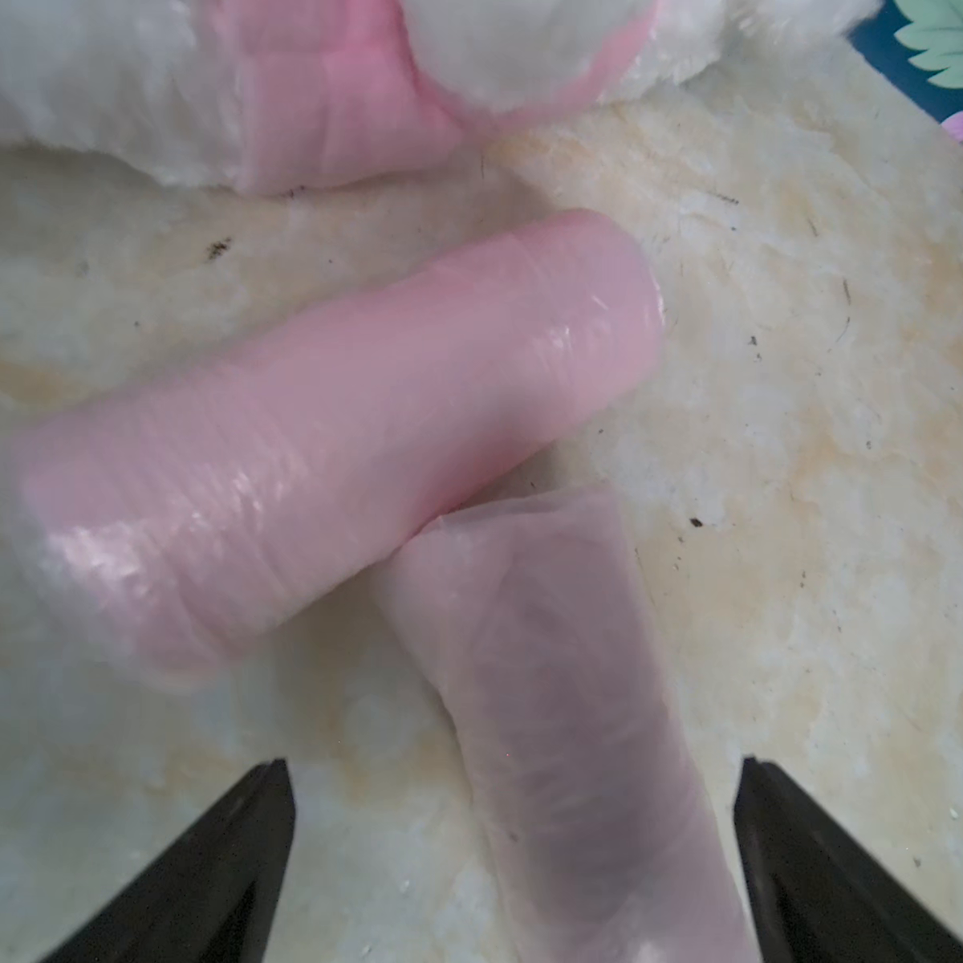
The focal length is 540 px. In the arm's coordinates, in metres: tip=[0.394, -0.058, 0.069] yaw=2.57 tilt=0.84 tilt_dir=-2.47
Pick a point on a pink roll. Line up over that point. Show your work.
Pink roll: at (572, 708)
Going straight down, the gripper lands at: (503, 777)
Error right in the picture: about 0.012 m
Error up in the picture: about 0.013 m
Picture right, in the arm's axes = (cos(yaw), sin(yaw)) = (cos(2.57), sin(2.57)) = (-0.841, 0.541)
Picture up, in the arm's axes = (-sin(yaw), cos(yaw)) = (-0.541, -0.841)
Move = error right * picture right + error up * picture up = 0.012 * (-0.841, 0.541) + 0.013 * (-0.541, -0.841) = (-0.017, -0.004) m
New position = tip + move = (0.394, -0.058) + (-0.017, -0.004) = (0.377, -0.062) m
Distance to move = sqrt((-0.017)^2 + (-0.004)^2) = 0.017 m
Lined up before moving (within 0.02 m)? 0.017 < 0.02, so yes
